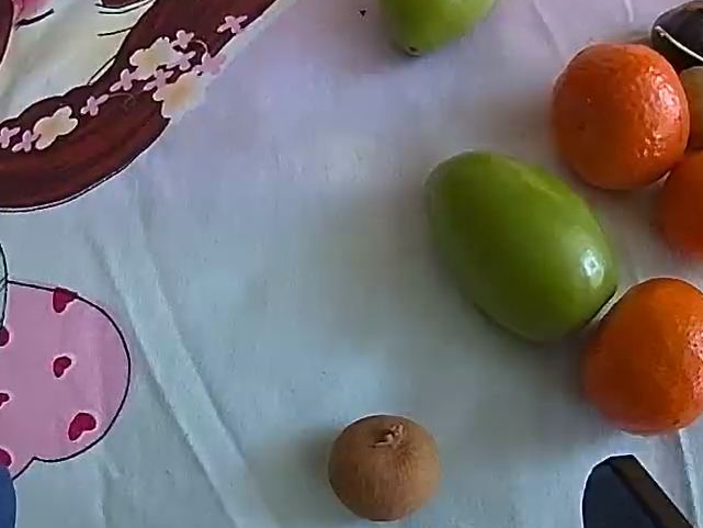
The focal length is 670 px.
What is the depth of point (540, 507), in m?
0.149
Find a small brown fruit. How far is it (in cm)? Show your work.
Location: (386, 457)
Edges: (328, 468), (439, 468)
Size in pixels = 439 - 328 = 111 px
True size: about 2.5 cm
Depth = focal length * true size / size in pixels = 670 * 2.5 / 111 = 15.1 cm
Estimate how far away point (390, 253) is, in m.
0.182
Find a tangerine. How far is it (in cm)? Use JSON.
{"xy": [618, 115], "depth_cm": 15.5}
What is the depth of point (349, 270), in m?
0.182
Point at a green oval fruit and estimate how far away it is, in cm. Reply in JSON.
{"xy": [514, 234], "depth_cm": 15.0}
